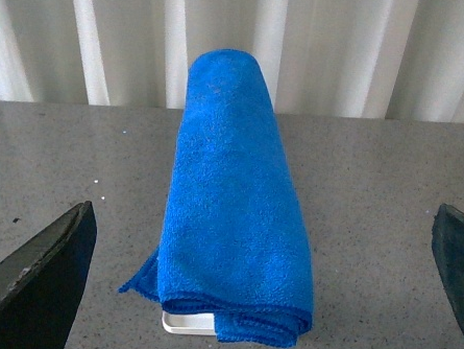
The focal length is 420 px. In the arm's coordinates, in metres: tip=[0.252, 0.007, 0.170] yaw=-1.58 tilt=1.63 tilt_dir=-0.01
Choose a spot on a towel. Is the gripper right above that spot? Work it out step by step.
Towel: pixel (233, 190)
Spot straight below the gripper: below the picture
Error right in the picture ≈ 0.005 m
Error up in the picture ≈ 0.211 m
Picture right, in the arm's axes = (cos(yaw), sin(yaw)) = (cos(-1.58), sin(-1.58)) = (-0.009, -1.000)
Picture up, in the arm's axes = (-sin(yaw), cos(yaw)) = (1.000, -0.009)
Move = error right × picture right + error up × picture up = 0.005 × (-0.009, -1.000) + 0.211 × (1.000, -0.009) = (0.211, -0.007) m
New position = tip + move = (0.252, 0.007) + (0.211, -0.007) = (0.463, 0.000) m
Distance to move = √(0.211² + (-0.007)²) = 0.211 m
Lined up (within 0.02 m)? 0.211 ≥ 0.02, so no
